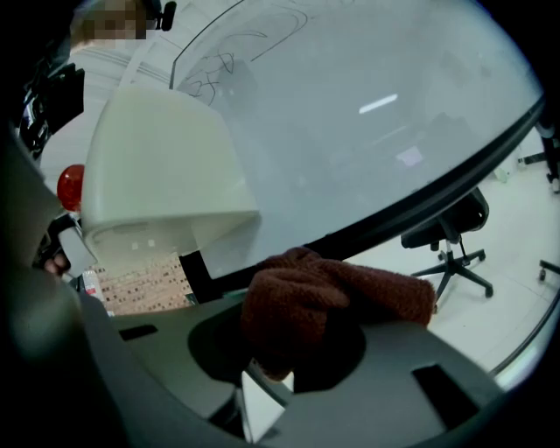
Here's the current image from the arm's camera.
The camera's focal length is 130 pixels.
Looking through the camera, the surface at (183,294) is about 1.6 m away.
